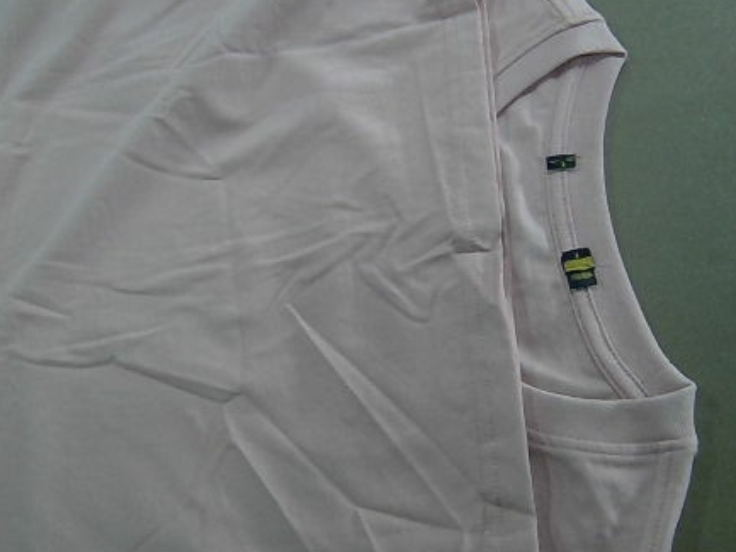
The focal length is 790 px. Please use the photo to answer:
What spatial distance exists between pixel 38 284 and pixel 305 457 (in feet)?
0.598

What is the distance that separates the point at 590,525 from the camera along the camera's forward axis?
0.288 metres

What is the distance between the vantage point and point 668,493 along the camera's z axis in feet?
0.928

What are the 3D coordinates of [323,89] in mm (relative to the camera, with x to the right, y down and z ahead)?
(-22, -95, 401)

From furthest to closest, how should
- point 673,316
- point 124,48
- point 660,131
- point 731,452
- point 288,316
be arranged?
point 124,48 → point 288,316 → point 660,131 → point 673,316 → point 731,452

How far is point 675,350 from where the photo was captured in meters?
0.303

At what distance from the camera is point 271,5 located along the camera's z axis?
43.2 cm

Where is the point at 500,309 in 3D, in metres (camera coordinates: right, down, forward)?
(0.056, 0.014, 0.329)

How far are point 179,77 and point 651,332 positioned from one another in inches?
11.18

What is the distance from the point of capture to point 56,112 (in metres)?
0.459

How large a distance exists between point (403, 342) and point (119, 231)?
0.170m

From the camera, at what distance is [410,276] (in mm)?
349

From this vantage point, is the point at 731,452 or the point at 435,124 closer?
the point at 731,452

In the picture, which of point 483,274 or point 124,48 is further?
point 124,48

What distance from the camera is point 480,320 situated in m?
0.330

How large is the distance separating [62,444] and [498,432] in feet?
0.686

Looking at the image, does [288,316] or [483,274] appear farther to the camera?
[288,316]

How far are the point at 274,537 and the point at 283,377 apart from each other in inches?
2.68

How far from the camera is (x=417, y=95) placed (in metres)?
0.381

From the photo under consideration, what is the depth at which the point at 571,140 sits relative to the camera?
0.347 meters

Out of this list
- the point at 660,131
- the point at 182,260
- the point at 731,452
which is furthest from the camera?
the point at 182,260

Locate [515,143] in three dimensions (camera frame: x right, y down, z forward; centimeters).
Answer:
(6.7, -6.0, 35.7)

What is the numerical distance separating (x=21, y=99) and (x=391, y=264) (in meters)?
0.267
